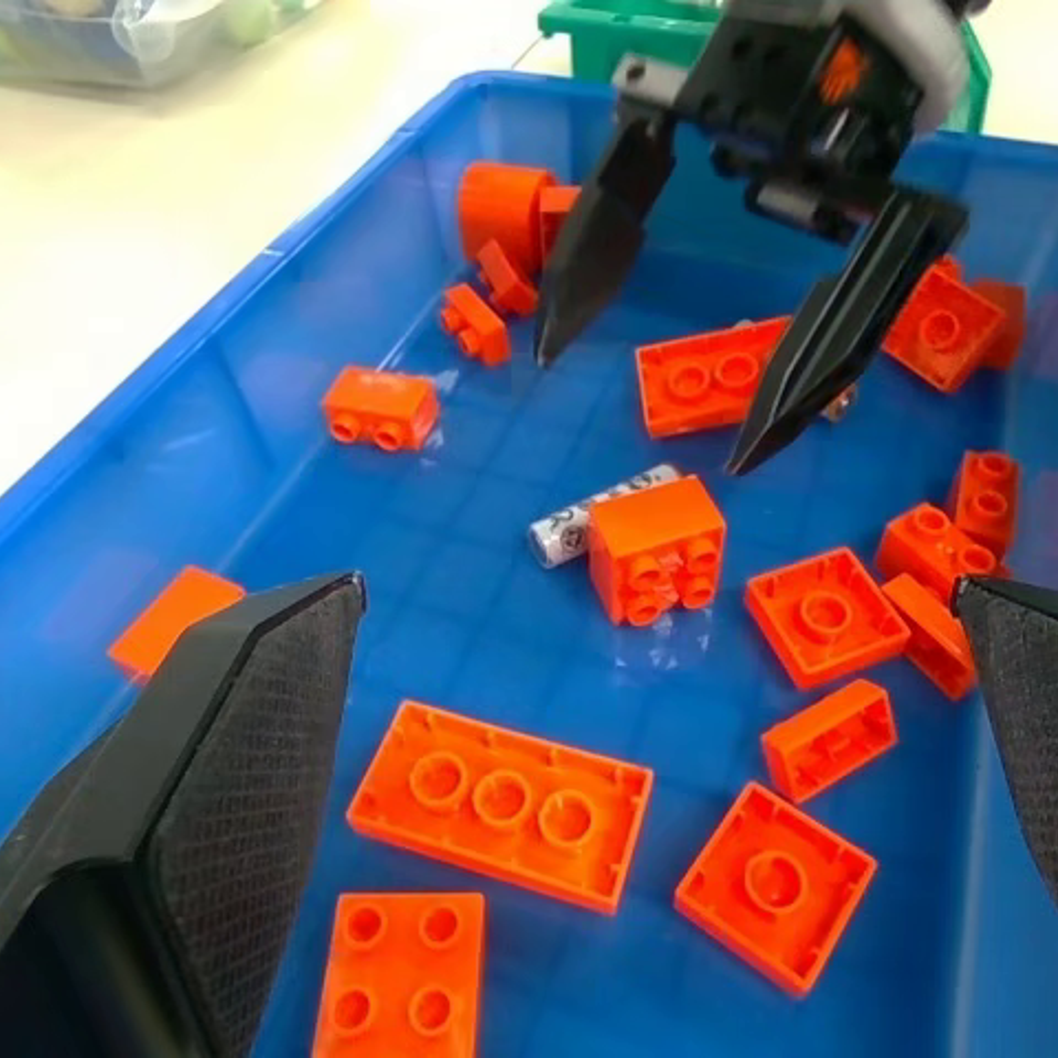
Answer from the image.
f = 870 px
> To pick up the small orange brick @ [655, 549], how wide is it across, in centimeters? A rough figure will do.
Somewhere near 3 centimeters.
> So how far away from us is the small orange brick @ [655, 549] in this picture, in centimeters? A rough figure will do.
Approximately 20 centimeters.
